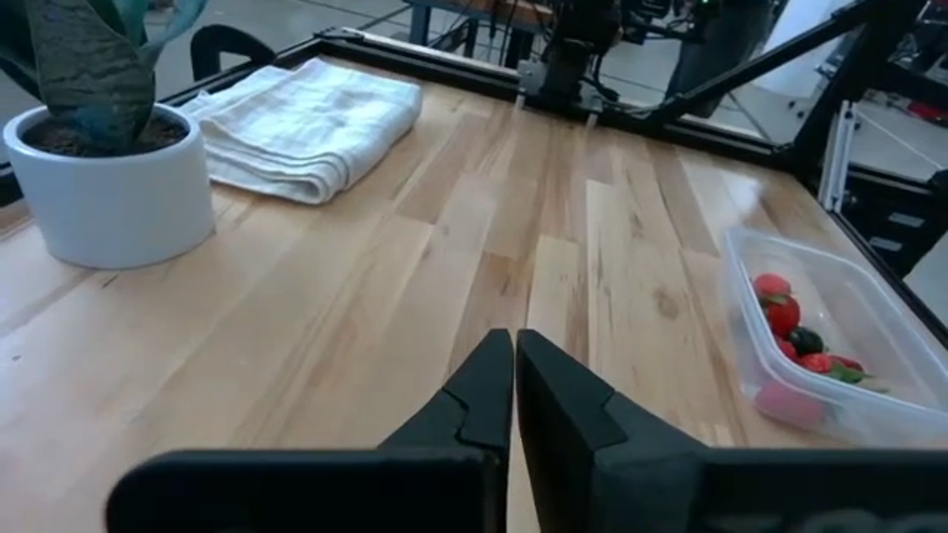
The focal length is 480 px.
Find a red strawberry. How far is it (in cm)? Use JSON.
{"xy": [781, 401], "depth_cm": 29.3}
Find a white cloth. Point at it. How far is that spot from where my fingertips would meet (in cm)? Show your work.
Where the fingertips would meet: pixel (522, 354), depth: about 11.0 cm
White cloth: pixel (304, 125), depth: about 45.9 cm
Ahead = object depth - fingertip depth = 45.9 - 11.0 = 34.9 cm
Right of the fingertips: about -17.6 cm
Down from the fingertips: about -15.9 cm
Distance = sqrt(ahead^2 + right^2 + down^2) = sqrt(34.9^2 + (-17.6)^2 + (-15.9)^2) = 42.2 cm
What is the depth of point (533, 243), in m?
0.415
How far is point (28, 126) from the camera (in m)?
0.282
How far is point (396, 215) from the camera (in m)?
0.409
